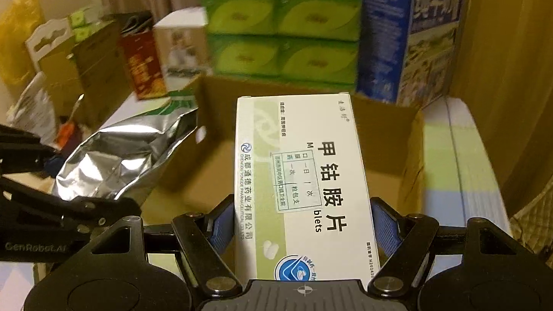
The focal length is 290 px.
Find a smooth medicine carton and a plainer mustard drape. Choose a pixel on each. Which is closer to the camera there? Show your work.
Smooth medicine carton: pixel (301, 174), depth ≈ 13.8 cm
Plainer mustard drape: pixel (534, 21), depth ≈ 44.7 cm
Compare the depths: 13.8 < 44.7
Answer: smooth medicine carton
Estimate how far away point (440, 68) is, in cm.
53.7
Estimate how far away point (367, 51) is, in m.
0.466
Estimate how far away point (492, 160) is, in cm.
70.1
